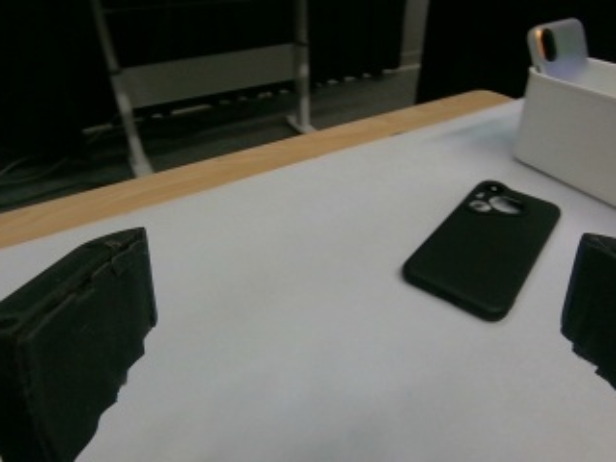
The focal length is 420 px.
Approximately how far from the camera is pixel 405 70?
8.989 feet

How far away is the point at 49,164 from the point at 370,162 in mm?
1729

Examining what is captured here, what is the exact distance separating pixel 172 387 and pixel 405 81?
2616mm

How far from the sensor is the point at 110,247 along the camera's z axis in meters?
0.078

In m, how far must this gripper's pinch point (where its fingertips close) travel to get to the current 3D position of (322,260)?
0.209

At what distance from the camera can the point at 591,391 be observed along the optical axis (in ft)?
0.753

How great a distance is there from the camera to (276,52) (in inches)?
68.43

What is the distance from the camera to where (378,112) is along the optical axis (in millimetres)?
2159

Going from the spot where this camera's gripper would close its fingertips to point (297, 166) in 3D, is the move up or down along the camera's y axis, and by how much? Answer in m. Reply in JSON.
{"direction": "up", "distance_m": 0.074}

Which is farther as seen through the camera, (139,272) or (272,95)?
(272,95)

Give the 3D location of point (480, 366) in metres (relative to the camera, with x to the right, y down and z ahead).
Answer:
(0.102, 0.081, 0.244)

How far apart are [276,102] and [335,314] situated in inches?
84.26

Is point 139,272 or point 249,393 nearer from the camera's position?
point 139,272

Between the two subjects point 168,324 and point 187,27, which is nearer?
point 168,324

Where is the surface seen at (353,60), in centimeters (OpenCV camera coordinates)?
(27.1, -101.5, 247.3)

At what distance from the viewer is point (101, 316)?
0.071 metres

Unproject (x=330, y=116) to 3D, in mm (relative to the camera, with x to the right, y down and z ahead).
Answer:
(114, -582, 2117)

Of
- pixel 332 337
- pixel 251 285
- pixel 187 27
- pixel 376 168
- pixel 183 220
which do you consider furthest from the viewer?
pixel 187 27

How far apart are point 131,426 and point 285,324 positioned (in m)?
0.103

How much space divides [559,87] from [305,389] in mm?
349

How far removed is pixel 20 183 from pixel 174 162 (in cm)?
57.5

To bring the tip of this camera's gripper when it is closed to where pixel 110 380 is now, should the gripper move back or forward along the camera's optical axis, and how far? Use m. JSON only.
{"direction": "back", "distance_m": 0.038}

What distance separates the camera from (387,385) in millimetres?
235

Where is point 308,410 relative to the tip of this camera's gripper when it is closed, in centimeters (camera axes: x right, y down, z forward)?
(-1.3, 9.0, 11.2)

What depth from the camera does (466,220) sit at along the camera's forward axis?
34.3 cm

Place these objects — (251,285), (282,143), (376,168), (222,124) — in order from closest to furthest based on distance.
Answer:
(251,285) < (376,168) < (282,143) < (222,124)

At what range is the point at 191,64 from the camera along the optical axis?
158.7 centimetres
